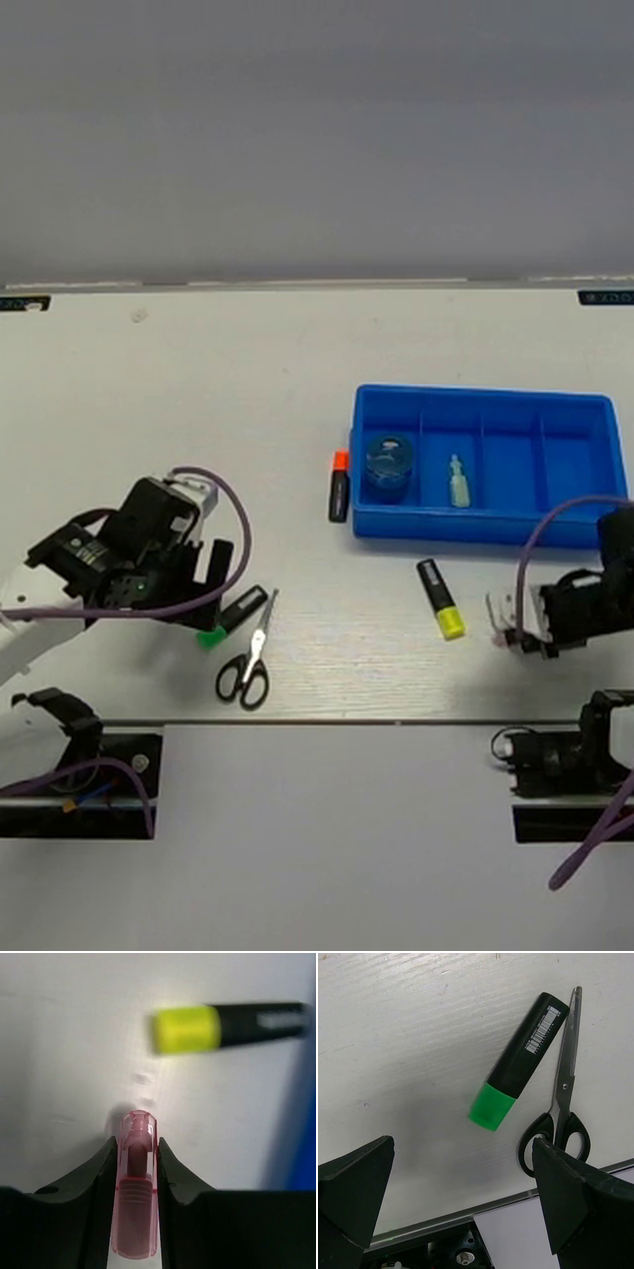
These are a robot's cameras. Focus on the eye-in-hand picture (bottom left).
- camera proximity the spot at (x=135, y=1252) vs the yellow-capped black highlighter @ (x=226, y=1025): the spot at (x=135, y=1252)
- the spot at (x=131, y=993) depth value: 0.15 meters
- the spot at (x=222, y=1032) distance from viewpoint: 0.16 meters
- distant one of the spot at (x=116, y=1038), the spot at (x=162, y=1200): the spot at (x=116, y=1038)
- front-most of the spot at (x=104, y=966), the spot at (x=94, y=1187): the spot at (x=94, y=1187)
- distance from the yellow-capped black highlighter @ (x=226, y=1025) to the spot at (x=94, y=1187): 0.12 meters
